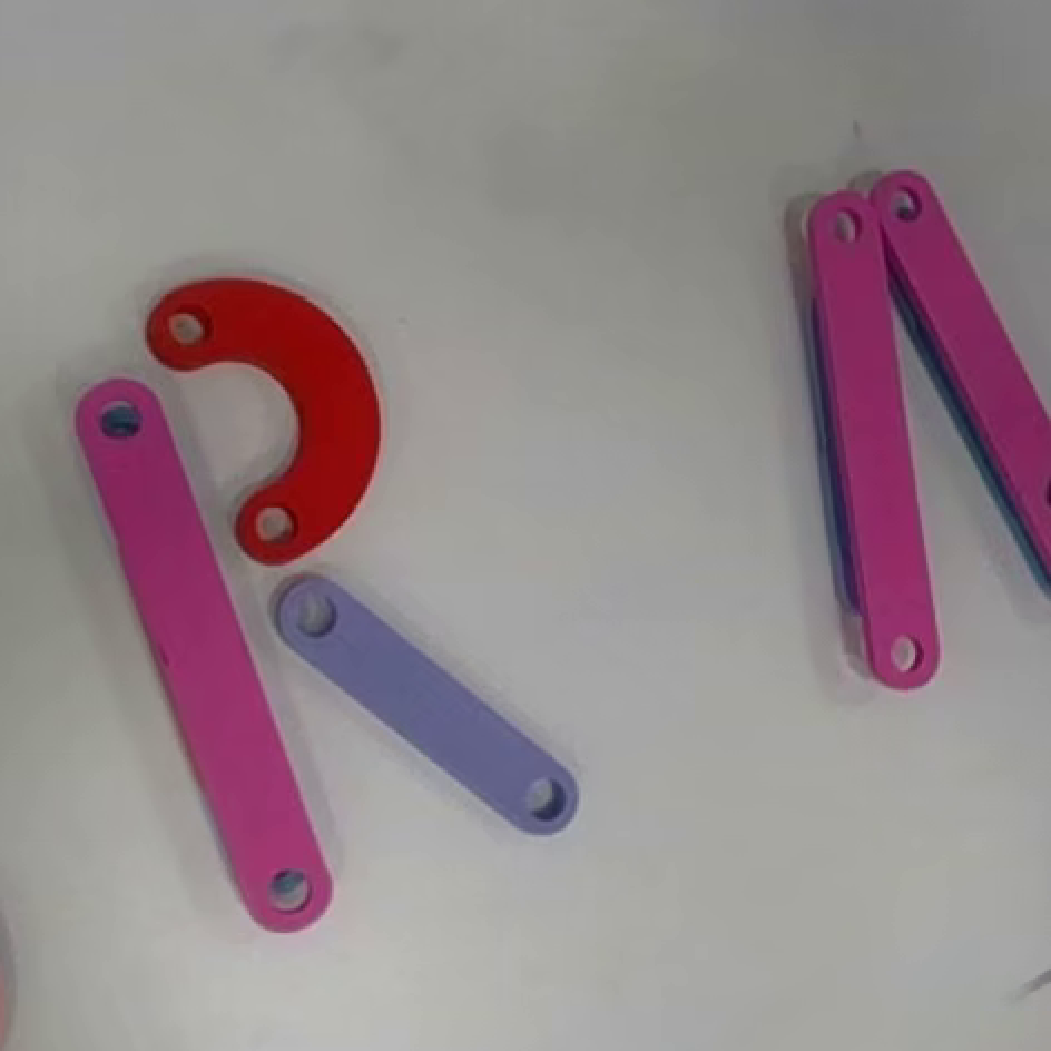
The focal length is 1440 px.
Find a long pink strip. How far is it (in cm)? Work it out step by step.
Position in the image: (840, 226)
Edges: (837, 194), (904, 689)
Size in pixels = sqrt((904 - 837)^2 + (689 - 194)^2) = 500 px
Actual size ≈ 13.0 cm
Distance = focal length * actual size / size in pixels = 1440 * 13.0 / 500 = 37.4 cm
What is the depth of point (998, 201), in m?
0.401
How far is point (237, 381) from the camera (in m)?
0.343
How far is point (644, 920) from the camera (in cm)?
35.5
